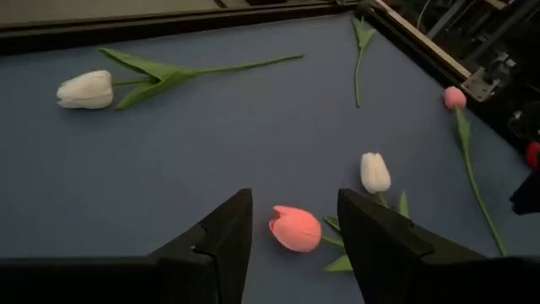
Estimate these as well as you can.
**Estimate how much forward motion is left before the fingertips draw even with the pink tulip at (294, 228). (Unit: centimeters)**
9.4

